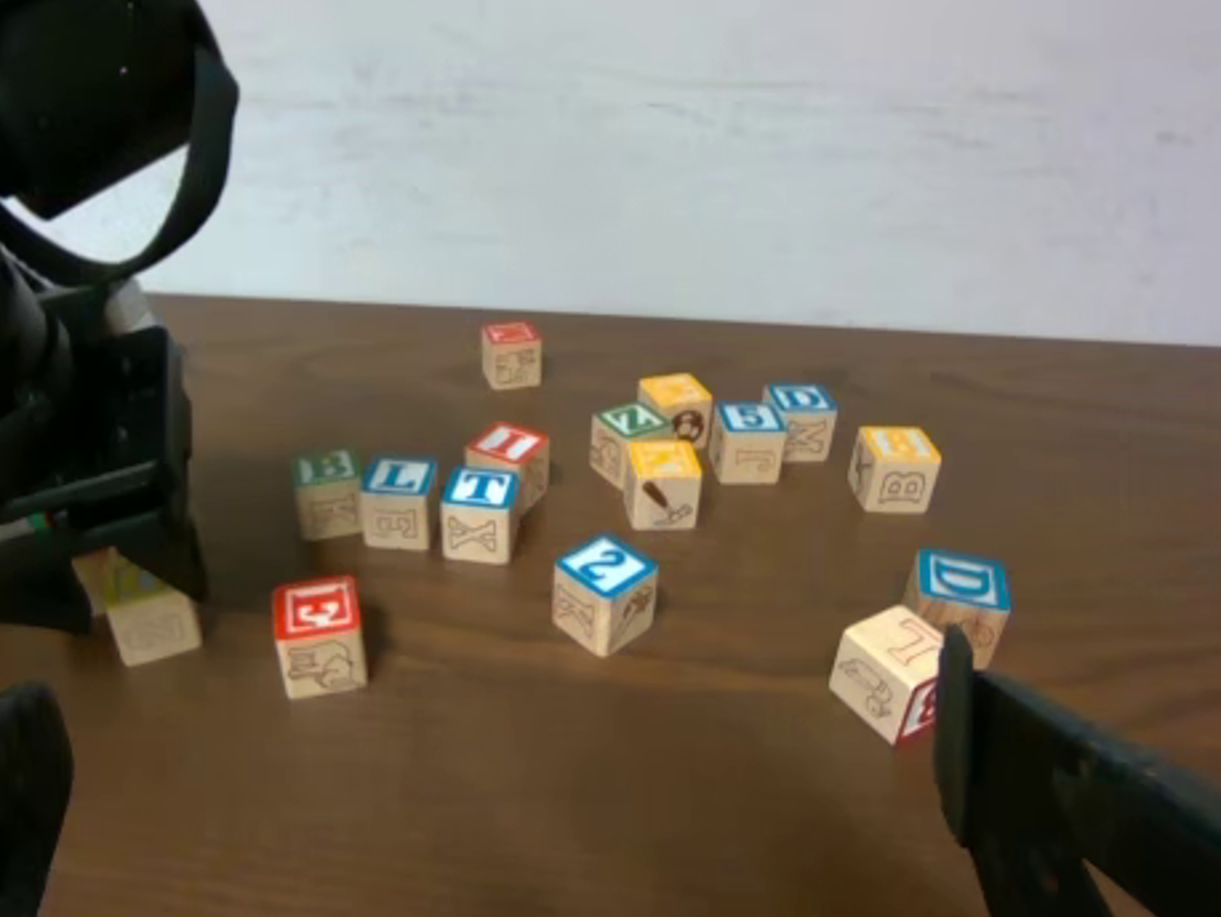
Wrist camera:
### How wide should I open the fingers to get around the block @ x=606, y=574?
The width across the block @ x=606, y=574 works out to 4.4 cm.

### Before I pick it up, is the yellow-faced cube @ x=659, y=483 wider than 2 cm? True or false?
true

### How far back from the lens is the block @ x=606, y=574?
From the viewpoint of this photo, the block @ x=606, y=574 is 32.7 cm away.

